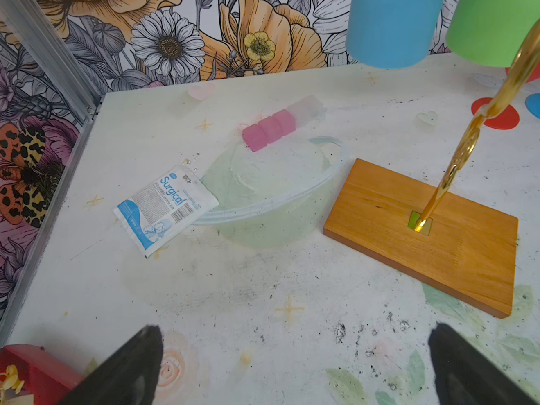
I'd like to know which is nearer the camera: the surface at (248,168) or the surface at (97,77).
the surface at (248,168)
Checking: how far is the surface at (239,179) from the surface at (364,140) (m)?
~0.211 metres
How far does the camera sit from the surface at (153,164) (m)?
~0.460 metres
If you stretched a string from the surface at (106,167) straight to the surface at (153,164), how long would it be (m)?
~0.074 metres
Please tell me the depth of the surface at (364,140) as seen from the camera. (Unit: m)
~0.436 metres
What's the straight distance from the surface at (97,77) over to the surface at (225,210) (m)?
~0.406 metres
Depth estimate for the surface at (225,210), please. (Unit: m)
~0.399 metres
